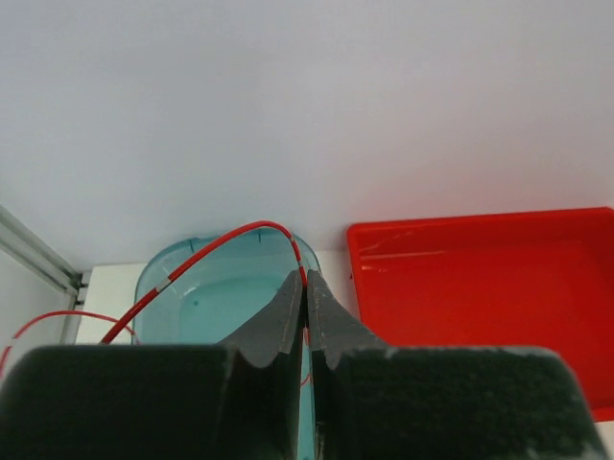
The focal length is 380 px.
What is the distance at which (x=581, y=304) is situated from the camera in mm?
544

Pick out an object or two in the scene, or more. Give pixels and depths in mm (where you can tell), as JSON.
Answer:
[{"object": "teal bin", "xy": [221, 308], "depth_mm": 567}, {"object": "thin red cable", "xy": [221, 238]}]

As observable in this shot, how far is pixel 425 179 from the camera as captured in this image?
18.92 inches

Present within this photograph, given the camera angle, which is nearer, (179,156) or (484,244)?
(179,156)

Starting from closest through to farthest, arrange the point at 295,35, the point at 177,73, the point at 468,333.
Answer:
1. the point at 295,35
2. the point at 177,73
3. the point at 468,333

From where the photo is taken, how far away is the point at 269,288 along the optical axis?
57.8cm

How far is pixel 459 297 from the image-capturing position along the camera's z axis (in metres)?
0.557

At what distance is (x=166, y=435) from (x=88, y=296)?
64.9cm

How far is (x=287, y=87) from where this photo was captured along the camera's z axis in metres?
0.348

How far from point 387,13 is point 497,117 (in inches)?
7.30

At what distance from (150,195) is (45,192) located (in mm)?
122

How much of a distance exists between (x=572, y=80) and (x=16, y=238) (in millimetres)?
697

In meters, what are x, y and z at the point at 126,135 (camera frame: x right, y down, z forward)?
(-0.174, -0.109, 0.389)

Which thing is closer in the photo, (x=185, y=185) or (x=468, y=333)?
(x=185, y=185)

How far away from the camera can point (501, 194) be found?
1.702 feet

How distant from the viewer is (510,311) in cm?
54.2

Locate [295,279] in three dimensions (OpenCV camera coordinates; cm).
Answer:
(0.0, 1.4, 13.0)

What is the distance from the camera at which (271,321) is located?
0.091 metres
